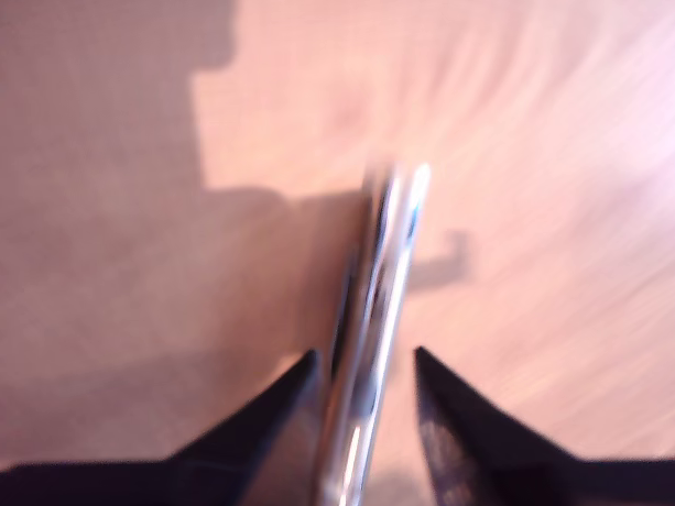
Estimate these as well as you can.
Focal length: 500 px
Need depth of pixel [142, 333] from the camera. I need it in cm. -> 15.1
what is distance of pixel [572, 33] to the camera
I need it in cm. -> 18.3
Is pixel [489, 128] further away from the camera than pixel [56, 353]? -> Yes.
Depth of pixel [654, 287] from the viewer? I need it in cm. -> 20.5
